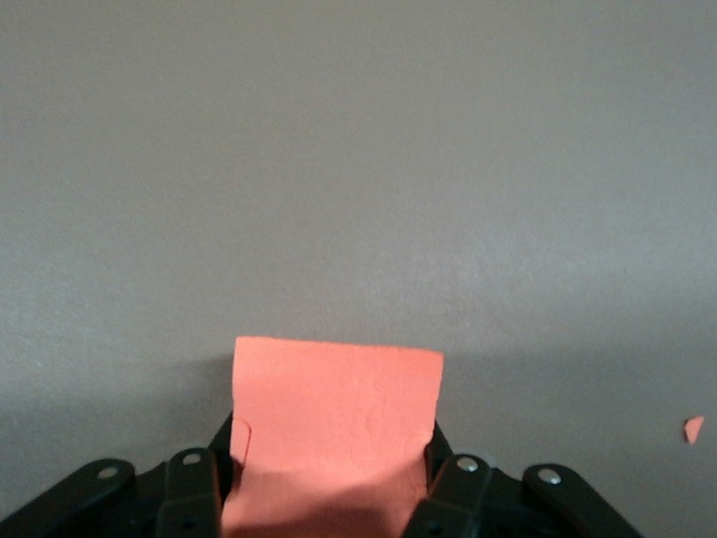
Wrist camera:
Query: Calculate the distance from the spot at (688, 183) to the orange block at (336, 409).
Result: 21.6 cm
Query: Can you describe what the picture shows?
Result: A black gripper holds a salmon-coloured block in front of a plain grey surface, with a small scrap of a similar colour off to the right.
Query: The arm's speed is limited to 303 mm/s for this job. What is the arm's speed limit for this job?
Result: 303 mm/s
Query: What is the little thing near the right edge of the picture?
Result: It is a small pinkish-orange scrap of material.
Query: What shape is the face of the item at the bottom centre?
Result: It is roughly rectangular, with slightly uneven edges.
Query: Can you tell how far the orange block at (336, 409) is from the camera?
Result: 12.5 cm
